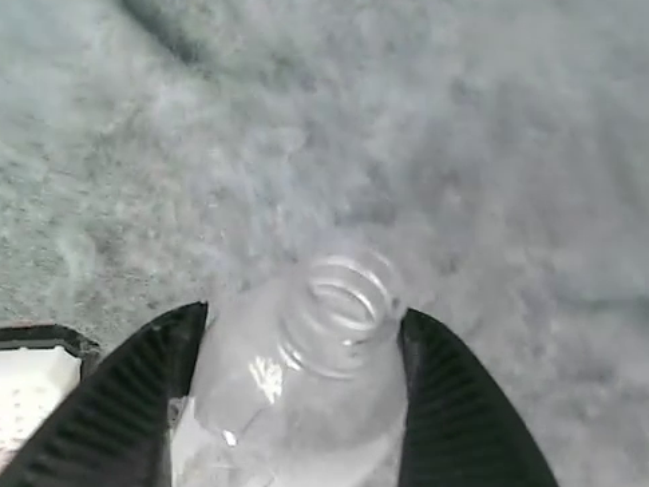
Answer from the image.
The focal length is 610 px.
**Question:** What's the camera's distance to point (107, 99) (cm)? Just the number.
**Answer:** 14.5

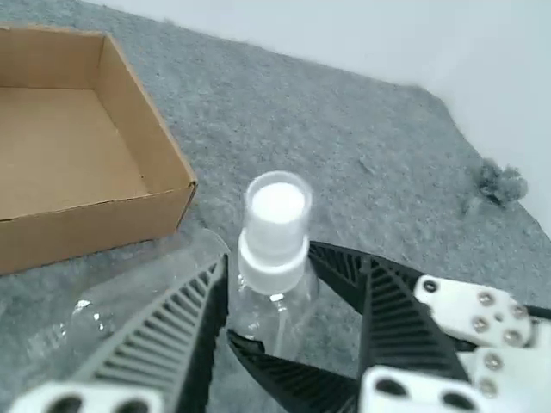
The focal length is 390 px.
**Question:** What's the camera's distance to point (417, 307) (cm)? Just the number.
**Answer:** 9.2

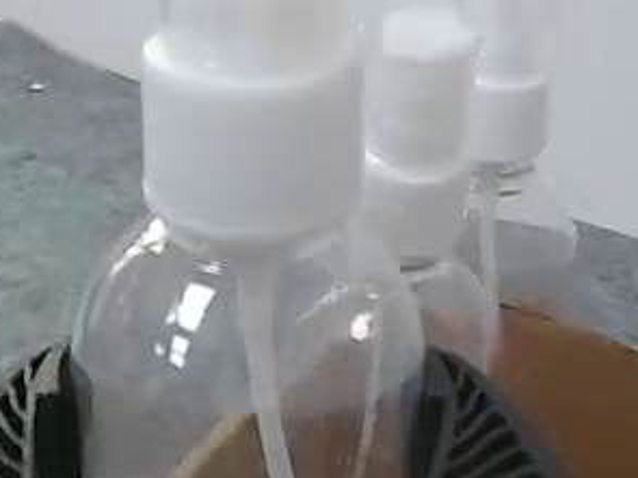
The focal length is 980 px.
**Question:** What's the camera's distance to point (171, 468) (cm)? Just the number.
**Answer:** 11.9

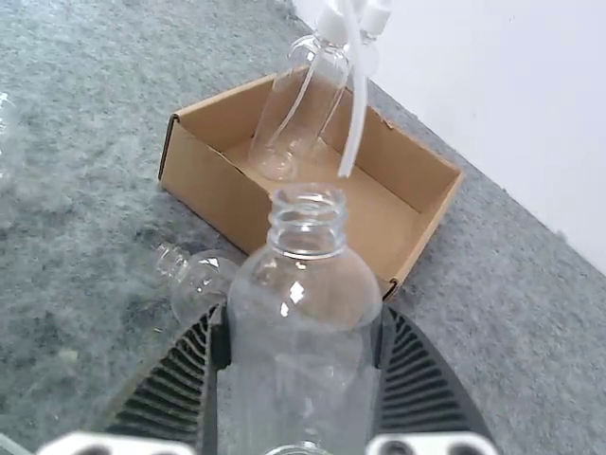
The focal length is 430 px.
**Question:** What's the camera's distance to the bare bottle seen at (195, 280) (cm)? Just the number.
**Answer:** 20.7

